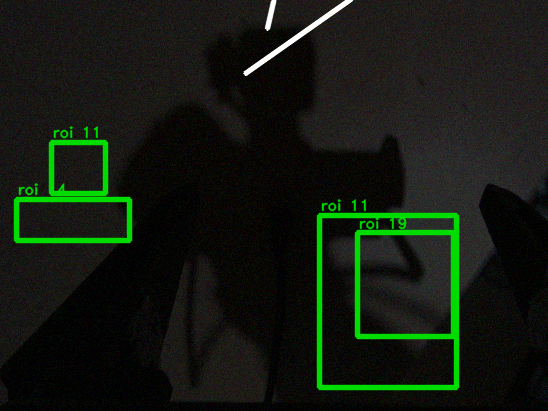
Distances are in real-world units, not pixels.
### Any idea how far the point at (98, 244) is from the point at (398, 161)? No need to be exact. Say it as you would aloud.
Two hundred forty-four millimetres.

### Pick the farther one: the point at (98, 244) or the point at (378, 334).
The point at (98, 244).

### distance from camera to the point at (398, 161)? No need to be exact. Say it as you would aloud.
Two hundred forty-six millimetres.

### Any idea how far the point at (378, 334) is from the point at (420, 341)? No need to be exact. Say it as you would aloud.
Thirty millimetres.

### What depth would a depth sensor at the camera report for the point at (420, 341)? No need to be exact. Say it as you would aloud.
Two hundred fifty-three millimetres.

